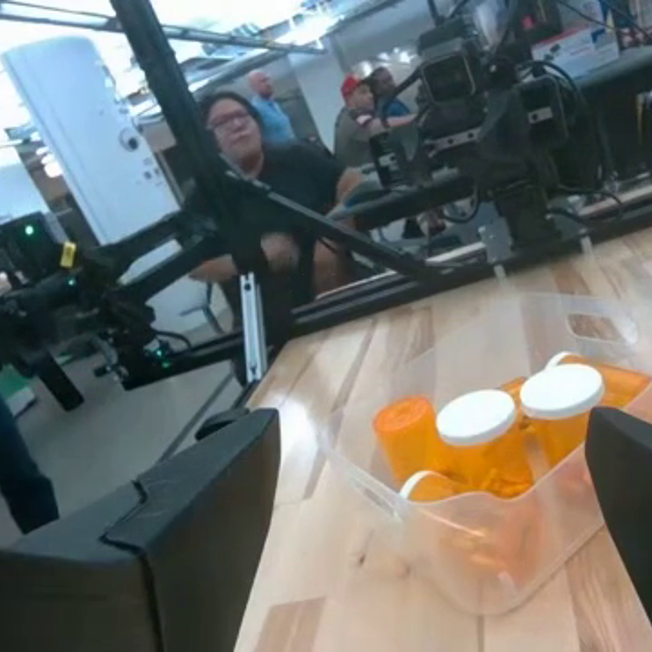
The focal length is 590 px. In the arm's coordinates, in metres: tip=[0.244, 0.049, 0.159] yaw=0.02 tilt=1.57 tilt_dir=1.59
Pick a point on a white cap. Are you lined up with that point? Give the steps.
White cap: pixel (475, 417)
Where the gripper would land, going straight down: below the image
Error right in the image ≈ 0.007 m
Error up in the image ≈ 0.186 m
Image right, in the arm's axes = (cos(yaw), sin(yaw)) = (cos(0.02), sin(0.02)) = (1.000, 0.020)
Image up, in the arm's axes = (-sin(yaw), cos(yaw)) = (-0.020, 1.000)
Move = error right × image right + error up × image up = 0.007 × (1.000, 0.020) + 0.186 × (-0.020, 1.000) = (0.003, 0.186) m
New position = tip + move = (0.244, 0.049) + (0.003, 0.186) = (0.247, 0.235) m
Distance to move = √(0.003² + 0.186²) = 0.186 m
Lined up (within 0.02 m)? 0.186 ≥ 0.02, so no
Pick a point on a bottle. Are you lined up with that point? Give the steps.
Bottle: pixel (488, 464)
Where the gripper would land, going straight down: below the image
Error right in the image ≈ 0.005 m
Error up in the image ≈ 0.173 m
Image right, in the arm's axes = (cos(yaw), sin(yaw)) = (cos(0.02), sin(0.02)) = (1.000, 0.020)
Image up, in the arm's axes = (-sin(yaw), cos(yaw)) = (-0.020, 1.000)
Move = error right × image right + error up × image up = 0.005 × (1.000, 0.020) + 0.173 × (-0.020, 1.000) = (0.002, 0.173) m
New position = tip + move = (0.244, 0.049) + (0.002, 0.173) = (0.246, 0.222) m
Distance to move = √(0.002² + 0.173²) = 0.173 m
Lined up (within 0.02 m)? 0.173 ≥ 0.02, so no
